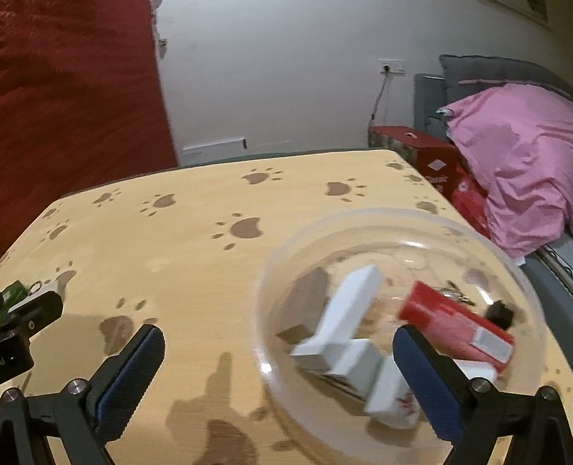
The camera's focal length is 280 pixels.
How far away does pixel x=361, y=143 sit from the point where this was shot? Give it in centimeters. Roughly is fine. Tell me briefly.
In this image, the depth of pixel x=361, y=143 is roughly 167 cm.
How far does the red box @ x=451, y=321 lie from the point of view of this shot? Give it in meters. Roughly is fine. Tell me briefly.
From where the picture was taken, the red box @ x=451, y=321 is about 0.15 m away.
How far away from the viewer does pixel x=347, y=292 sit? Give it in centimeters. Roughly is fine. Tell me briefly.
From the lens, pixel x=347, y=292 is about 19 cm away.
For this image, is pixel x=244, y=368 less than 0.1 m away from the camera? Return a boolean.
False
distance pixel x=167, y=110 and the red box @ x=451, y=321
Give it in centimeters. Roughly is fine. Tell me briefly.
Measured point to point, pixel x=167, y=110 and the red box @ x=451, y=321 are 178 cm apart.
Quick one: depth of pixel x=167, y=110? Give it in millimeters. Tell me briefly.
In camera coordinates, pixel x=167, y=110 has a depth of 1495 mm.
